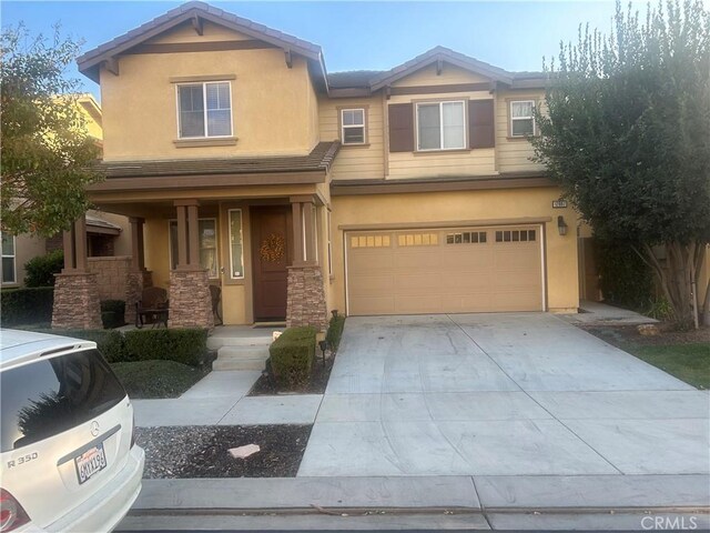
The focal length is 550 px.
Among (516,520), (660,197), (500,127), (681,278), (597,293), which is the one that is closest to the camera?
(516,520)

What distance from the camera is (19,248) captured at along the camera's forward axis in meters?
17.2

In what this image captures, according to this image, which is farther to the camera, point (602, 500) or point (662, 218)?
point (662, 218)

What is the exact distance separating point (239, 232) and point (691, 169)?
350 inches

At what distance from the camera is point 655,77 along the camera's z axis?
925cm

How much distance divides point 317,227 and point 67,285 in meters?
5.21

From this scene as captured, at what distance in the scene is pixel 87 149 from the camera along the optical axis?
695 centimetres

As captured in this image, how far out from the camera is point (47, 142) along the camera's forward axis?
668 cm

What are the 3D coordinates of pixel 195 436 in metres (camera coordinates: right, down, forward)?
(-1.80, 1.92, 6.19)

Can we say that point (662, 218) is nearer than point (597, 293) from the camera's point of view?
Yes

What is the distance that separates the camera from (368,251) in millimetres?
14117

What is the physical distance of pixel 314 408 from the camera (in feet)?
23.5

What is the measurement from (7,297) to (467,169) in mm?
12303

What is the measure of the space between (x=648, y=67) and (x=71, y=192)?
30.3 feet

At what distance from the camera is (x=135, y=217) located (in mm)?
13258

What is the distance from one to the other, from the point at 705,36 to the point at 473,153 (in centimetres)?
564

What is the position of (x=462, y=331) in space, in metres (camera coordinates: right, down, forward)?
(2.27, 1.38, 11.62)

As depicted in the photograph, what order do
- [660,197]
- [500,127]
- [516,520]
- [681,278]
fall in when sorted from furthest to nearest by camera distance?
[500,127], [681,278], [660,197], [516,520]

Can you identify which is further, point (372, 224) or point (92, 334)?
point (372, 224)

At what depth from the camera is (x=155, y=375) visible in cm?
848

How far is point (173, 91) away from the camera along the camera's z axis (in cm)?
1220

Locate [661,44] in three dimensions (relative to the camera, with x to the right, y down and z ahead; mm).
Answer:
(5184, -3740, 9266)

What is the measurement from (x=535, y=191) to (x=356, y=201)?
447 centimetres
